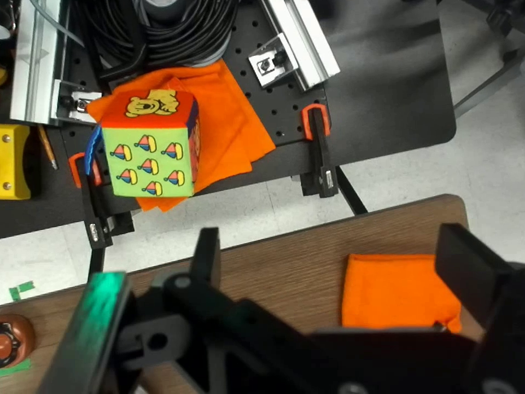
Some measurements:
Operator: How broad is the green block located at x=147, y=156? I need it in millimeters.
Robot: about 78 millimeters
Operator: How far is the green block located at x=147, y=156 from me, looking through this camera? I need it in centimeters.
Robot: about 35.8 centimeters
